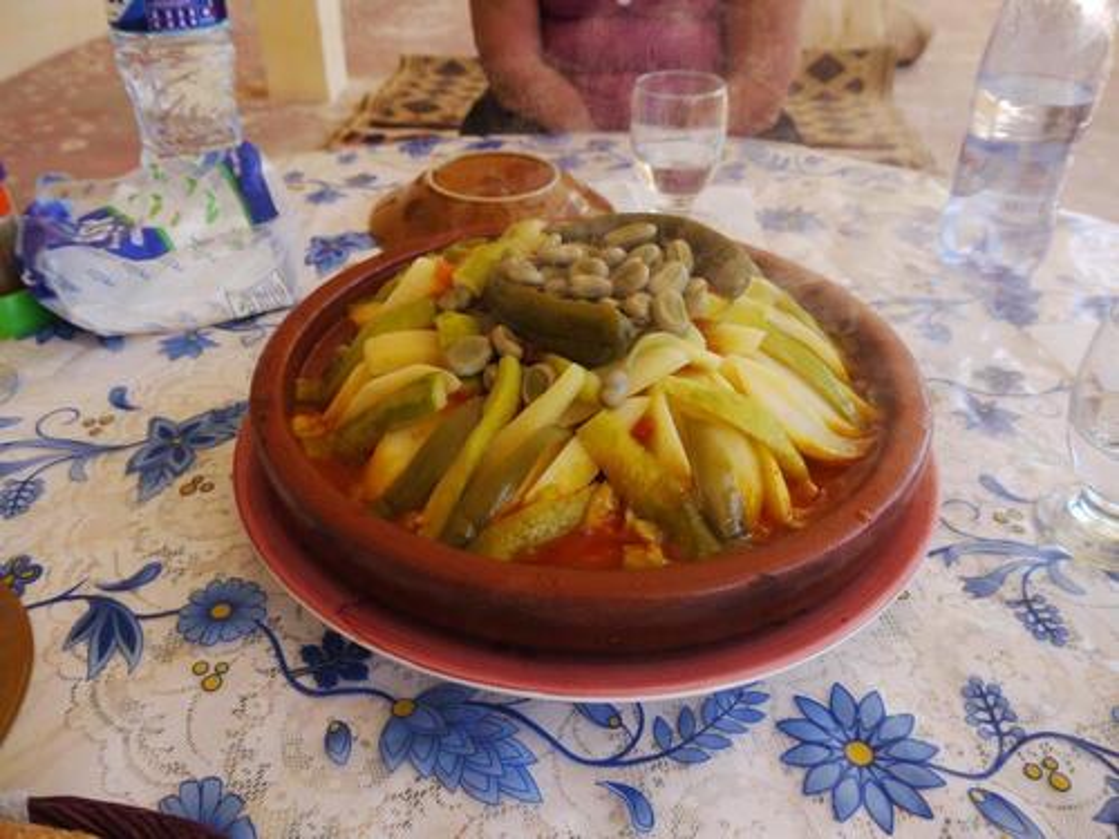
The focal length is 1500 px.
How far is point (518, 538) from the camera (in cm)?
75.5
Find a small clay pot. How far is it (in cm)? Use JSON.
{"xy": [480, 198], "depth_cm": 107.2}
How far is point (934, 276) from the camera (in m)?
1.127
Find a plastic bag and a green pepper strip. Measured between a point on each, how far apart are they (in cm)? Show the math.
Plastic bag: pixel (162, 244), depth ≈ 104.5 cm
Green pepper strip: pixel (475, 446), depth ≈ 78.7 cm
Difference across the image ≈ 26.9 cm
Depth difference = 104.5 - 78.7 = 25.8 cm
Straight-line distance = √(difference across the image² + depth difference²) = √(26.9² + 25.8²) = 37.3 cm
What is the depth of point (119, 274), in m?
1.027
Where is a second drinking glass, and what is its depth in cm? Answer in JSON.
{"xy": [679, 133], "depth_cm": 114.1}
